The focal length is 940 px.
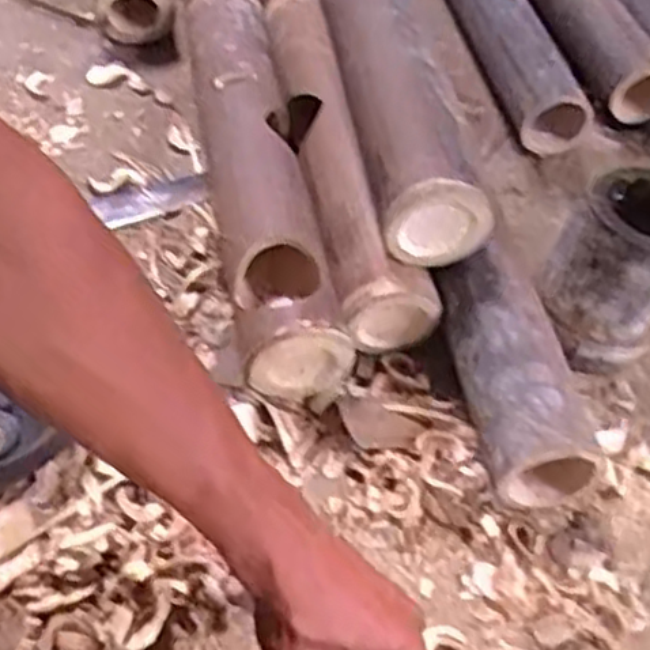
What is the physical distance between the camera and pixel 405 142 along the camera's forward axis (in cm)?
76.9

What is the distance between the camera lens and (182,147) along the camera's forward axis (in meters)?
0.881

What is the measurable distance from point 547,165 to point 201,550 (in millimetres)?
532

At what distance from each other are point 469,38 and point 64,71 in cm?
45.2

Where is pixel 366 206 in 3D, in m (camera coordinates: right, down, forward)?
(0.033, -0.095, 0.752)

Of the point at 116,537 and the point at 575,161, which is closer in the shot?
the point at 116,537

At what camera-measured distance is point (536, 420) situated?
2.089 feet

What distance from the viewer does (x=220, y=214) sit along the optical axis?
836 millimetres

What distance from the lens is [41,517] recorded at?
62.5cm

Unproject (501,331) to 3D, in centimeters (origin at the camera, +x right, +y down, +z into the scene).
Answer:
(12.5, 0.4, 68.4)

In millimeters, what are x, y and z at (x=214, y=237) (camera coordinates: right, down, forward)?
(-94, -74, 793)

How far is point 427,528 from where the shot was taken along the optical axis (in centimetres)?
66.2

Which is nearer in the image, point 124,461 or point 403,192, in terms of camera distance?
point 124,461

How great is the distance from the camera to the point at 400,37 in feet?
2.621

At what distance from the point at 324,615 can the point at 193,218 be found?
0.416 meters

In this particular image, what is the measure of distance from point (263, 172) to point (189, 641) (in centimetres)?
38.3

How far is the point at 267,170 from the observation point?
0.792 meters

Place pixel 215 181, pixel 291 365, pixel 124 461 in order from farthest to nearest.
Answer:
pixel 215 181, pixel 291 365, pixel 124 461

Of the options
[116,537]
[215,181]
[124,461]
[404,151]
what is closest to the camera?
[124,461]

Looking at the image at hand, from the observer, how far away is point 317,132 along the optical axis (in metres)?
0.838

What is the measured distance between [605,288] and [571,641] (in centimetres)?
24.4

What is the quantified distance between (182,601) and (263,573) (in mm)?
156

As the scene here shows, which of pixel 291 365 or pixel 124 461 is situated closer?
pixel 124 461
